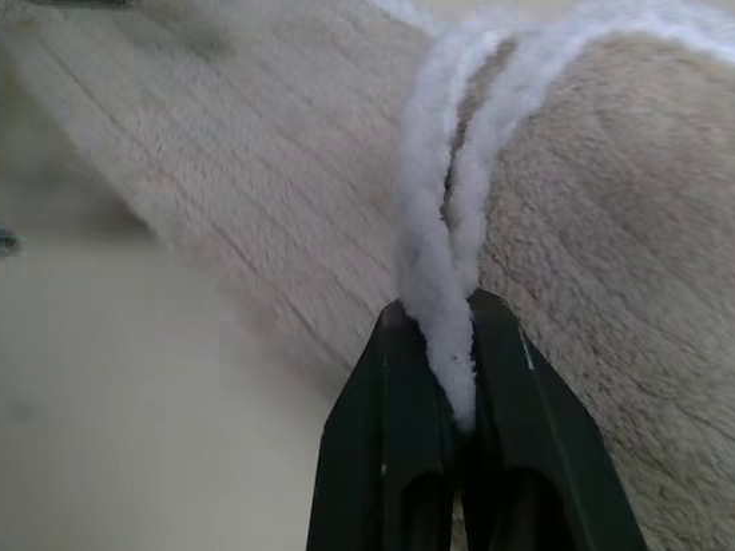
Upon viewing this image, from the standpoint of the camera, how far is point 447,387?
0.067m

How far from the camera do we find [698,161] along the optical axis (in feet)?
0.300

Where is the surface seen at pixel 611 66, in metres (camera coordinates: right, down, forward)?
(0.047, -0.041, 0.099)

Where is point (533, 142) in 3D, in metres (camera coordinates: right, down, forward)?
(0.031, -0.025, 0.096)

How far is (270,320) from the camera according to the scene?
0.352 feet

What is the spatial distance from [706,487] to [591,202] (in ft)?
0.157

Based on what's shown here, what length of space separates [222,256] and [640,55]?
94 millimetres

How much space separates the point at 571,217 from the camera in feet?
0.302

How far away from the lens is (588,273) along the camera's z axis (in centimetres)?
8.8

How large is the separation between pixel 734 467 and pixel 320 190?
0.088m

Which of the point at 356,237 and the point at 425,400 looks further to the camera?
the point at 356,237

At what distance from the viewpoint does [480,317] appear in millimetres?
74

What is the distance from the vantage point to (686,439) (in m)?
0.078

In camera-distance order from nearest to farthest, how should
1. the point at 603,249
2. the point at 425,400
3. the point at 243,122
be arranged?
the point at 425,400 < the point at 603,249 < the point at 243,122

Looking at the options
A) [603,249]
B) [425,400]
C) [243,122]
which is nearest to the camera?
[425,400]

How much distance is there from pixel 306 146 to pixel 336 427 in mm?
75

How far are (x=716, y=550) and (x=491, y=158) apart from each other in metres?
0.069

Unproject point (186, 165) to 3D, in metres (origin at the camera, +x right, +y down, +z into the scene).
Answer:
(-0.043, -0.026, 0.126)

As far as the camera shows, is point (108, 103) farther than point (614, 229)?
Yes

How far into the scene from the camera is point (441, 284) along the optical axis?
0.256 ft

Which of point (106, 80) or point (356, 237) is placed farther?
point (106, 80)

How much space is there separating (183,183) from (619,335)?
0.321ft

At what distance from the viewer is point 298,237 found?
11.0 cm
